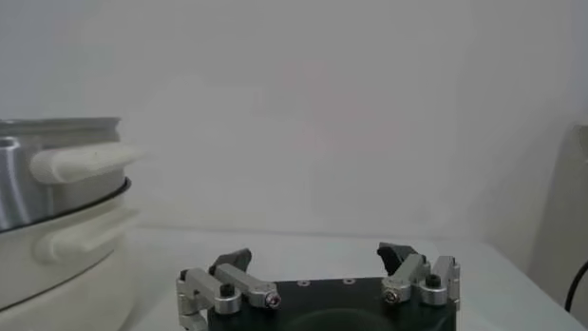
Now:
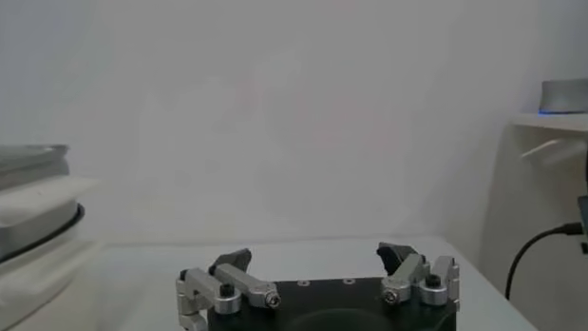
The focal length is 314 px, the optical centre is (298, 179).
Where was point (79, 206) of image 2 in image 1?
[126, 179]
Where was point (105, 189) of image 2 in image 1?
[147, 173]
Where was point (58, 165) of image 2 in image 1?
[111, 133]
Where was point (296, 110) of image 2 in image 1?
[341, 102]
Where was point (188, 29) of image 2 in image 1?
[238, 17]
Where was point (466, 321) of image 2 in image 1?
out of view
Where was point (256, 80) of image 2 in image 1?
[302, 70]
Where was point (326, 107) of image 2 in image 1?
[372, 100]
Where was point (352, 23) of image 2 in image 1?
[405, 14]
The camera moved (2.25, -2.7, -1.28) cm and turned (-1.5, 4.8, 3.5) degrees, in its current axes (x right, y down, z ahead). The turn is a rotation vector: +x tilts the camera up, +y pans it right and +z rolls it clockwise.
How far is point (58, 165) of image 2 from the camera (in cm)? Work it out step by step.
In image 1: (111, 133)
Lens distortion: small
With the camera's turn undone = (111, 133) rotated by (1.5, -4.8, -3.5) degrees = (70, 135)
Shift in y = 135 − 165 = -30 px
Pixels from centre = 135 − 179 = -44 px
Depth = (focal length × move down − pixels from centre × move ahead) / shift = (314 × (-2.7) − (-44) × (-1.28)) / (-30) = (-847.8 − 56.32) / (-30) = -904.12 / (-30) = 30.1 cm
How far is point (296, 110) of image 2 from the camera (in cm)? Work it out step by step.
In image 1: (341, 102)
Lens distortion: small
With the camera's turn undone = (341, 102) rotated by (1.5, -4.8, -3.5) degrees = (310, 92)
Shift in y = 92 − 110 = -18 px
Pixels from centre = 92 − 179 = -87 px
Depth = (focal length × move down − pixels from centre × move ahead) / shift = (314 × (-2.7) − (-87) × (-1.28)) / (-18) = (-847.8 − 111.36) / (-18) = -959.16 / (-18) = 53.3 cm
